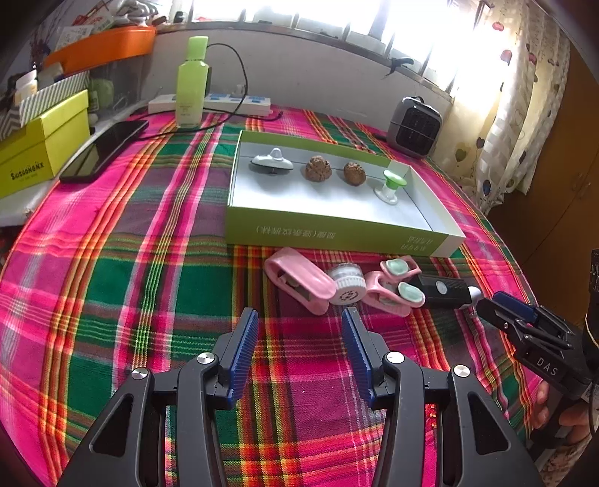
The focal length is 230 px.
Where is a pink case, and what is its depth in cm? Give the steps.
Pixel: (285, 261)
Edge pixels: (271, 256), (328, 300)
Size in pixels = sqrt((328 - 271)^2 + (300 - 256)^2) = 72 px
Actual size: about 4.5 cm
Depth = focal length * actual size / size in pixels = 230 * 4.5 / 72 = 14.4 cm
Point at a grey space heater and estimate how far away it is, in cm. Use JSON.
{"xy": [414, 126], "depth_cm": 40.1}
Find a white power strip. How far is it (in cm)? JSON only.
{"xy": [254, 105], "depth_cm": 36.8}
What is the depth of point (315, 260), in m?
0.178
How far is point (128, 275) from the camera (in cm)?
12.9
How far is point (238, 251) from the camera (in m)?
0.165
